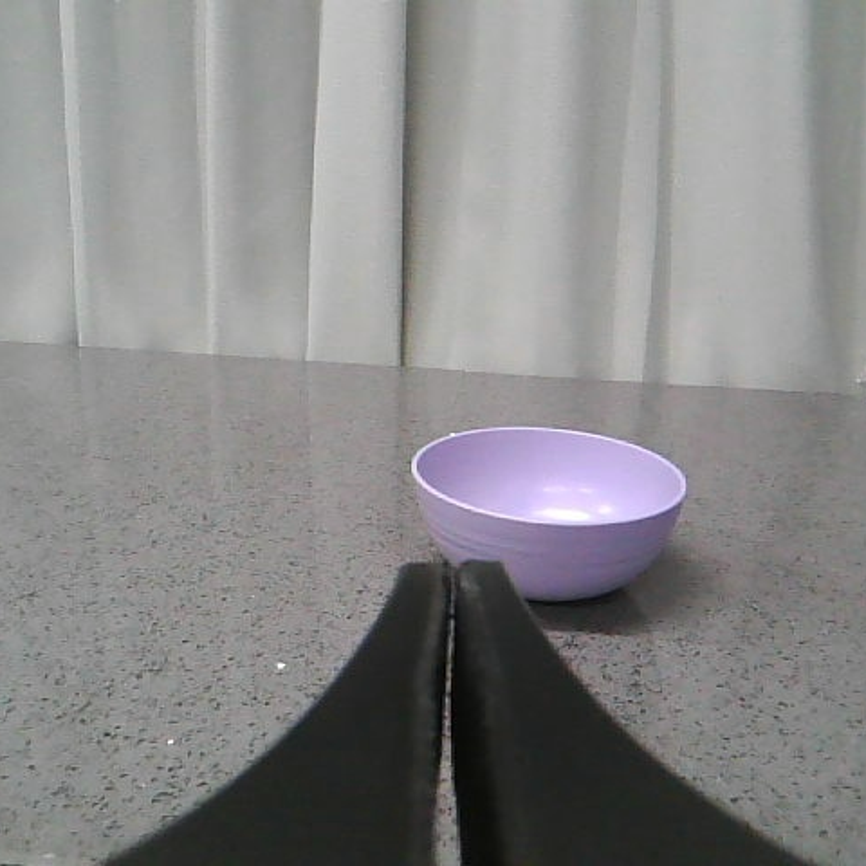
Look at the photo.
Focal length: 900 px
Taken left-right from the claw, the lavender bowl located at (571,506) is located 7 centimeters right.
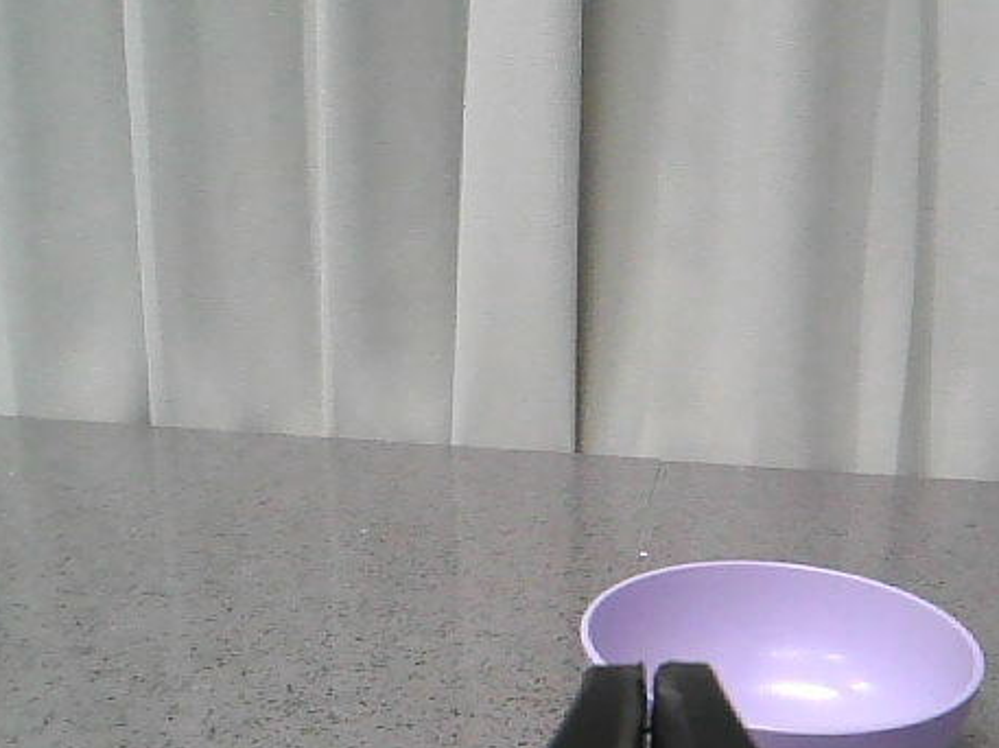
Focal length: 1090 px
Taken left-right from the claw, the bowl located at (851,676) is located 8 centimeters right.
